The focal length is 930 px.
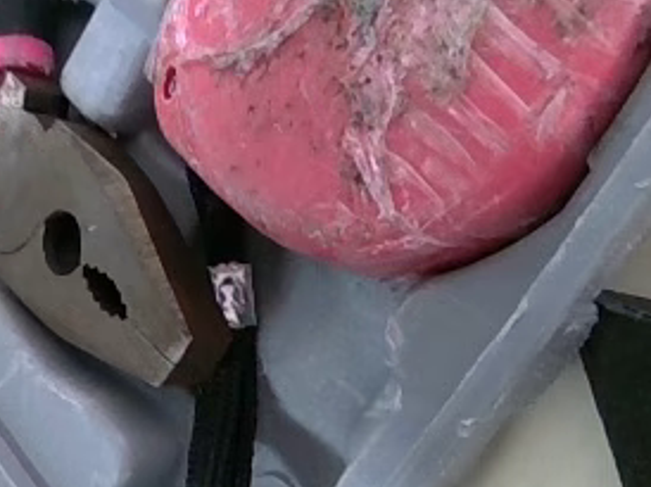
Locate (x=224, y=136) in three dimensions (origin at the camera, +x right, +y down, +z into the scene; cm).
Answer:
(-1.2, -1.2, 10.6)

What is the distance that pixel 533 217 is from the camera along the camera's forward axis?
8.9 centimetres

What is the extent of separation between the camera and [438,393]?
0.318 ft

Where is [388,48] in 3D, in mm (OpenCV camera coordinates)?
(6, -20, 97)

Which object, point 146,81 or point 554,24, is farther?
point 146,81

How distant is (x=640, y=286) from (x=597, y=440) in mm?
17

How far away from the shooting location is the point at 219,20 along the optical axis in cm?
10.9

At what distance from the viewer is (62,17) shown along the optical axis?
13.7cm

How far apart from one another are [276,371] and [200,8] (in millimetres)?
45

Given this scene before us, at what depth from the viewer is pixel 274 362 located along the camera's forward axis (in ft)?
0.376

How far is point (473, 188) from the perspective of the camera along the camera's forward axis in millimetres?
91

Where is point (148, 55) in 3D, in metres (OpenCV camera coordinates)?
(-0.024, -0.026, 0.125)

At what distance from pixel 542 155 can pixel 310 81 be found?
0.029m

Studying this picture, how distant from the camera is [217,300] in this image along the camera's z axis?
0.116 metres

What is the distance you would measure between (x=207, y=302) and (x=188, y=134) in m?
0.021

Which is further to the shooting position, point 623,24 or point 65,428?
point 65,428

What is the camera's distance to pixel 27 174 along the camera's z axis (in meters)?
0.130

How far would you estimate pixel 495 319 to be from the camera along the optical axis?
9.3cm

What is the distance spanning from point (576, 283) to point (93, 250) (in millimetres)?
61

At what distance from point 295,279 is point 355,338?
0.011 m
